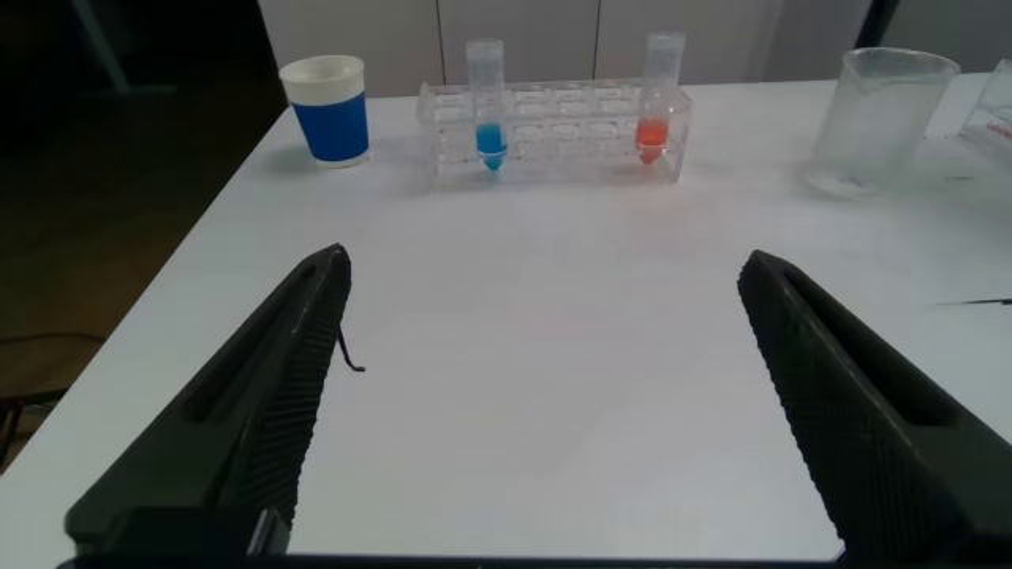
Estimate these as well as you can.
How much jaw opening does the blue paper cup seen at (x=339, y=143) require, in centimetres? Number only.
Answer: 6.5
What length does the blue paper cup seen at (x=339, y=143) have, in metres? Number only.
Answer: 0.109
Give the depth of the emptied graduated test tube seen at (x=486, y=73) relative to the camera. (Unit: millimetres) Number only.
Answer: 438
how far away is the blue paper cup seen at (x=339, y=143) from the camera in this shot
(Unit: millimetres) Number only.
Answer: 499
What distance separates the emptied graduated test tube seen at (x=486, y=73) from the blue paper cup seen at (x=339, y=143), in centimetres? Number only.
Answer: 16.3
